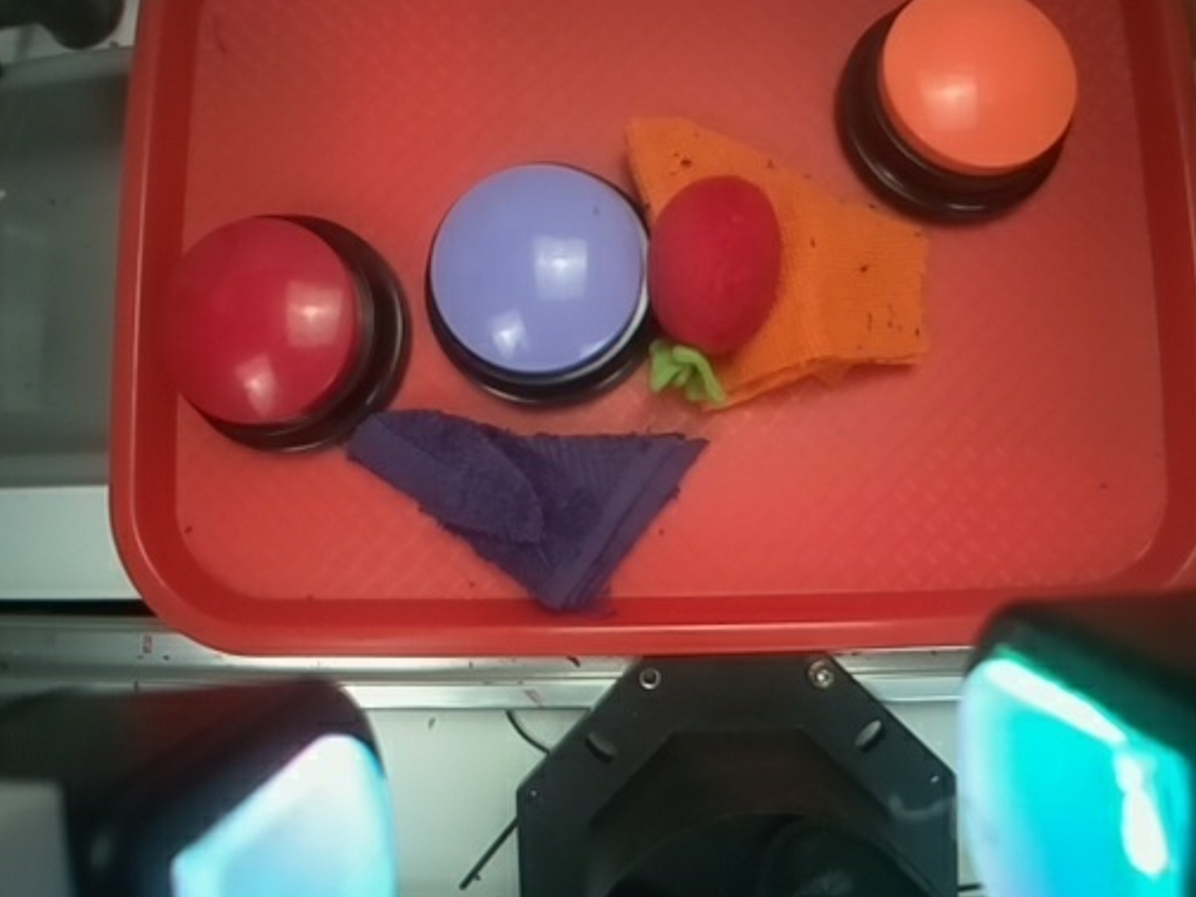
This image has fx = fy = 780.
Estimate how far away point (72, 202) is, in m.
0.295
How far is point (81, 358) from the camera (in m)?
0.291
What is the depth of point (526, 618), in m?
0.277
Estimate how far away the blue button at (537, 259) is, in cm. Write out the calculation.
True size ≈ 7.9 cm
Endpoints: (537, 164), (537, 396)
Apparent size = 396 - 164 = 232 px
Depth = focal length * true size / apparent size = 780 * 7.9 / 232 = 26.6 cm
